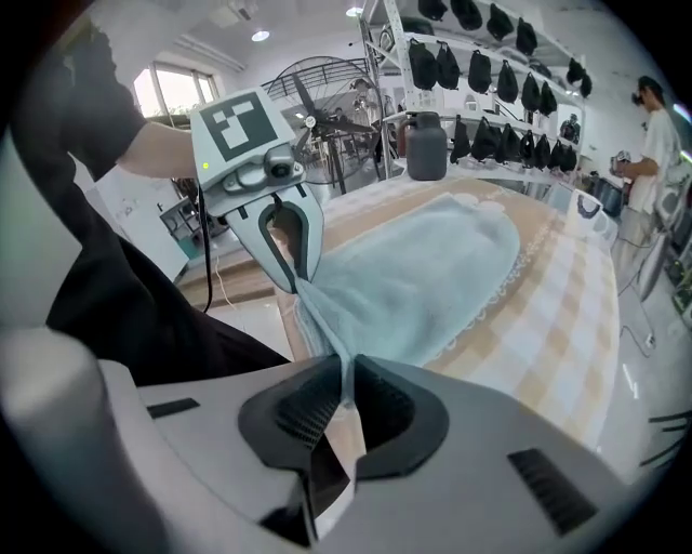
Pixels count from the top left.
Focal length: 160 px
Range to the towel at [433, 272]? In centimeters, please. 17.1 cm
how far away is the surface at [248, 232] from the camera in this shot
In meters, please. 0.140 m
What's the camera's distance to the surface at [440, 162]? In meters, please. 0.427 m
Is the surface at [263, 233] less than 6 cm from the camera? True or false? false
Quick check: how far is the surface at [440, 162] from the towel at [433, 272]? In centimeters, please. 48.4 cm
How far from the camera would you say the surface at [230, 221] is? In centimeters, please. 13.1 cm
